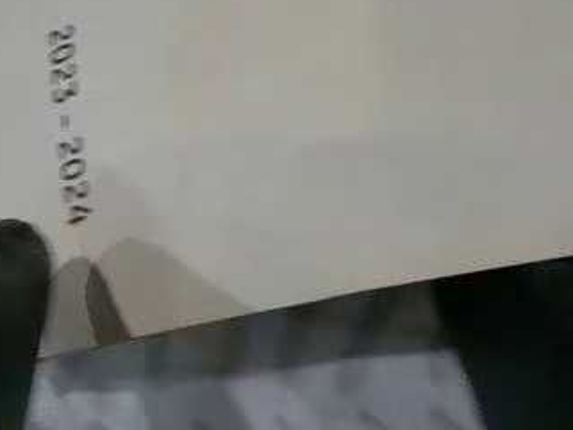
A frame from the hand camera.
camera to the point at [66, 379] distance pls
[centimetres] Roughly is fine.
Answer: 12 cm
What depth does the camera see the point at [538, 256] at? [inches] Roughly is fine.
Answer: 3 in
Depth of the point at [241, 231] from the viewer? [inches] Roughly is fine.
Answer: 4 in
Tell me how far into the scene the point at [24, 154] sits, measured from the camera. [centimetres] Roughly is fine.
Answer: 12 cm
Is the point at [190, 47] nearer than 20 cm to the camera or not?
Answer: Yes
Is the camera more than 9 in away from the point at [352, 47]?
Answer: No
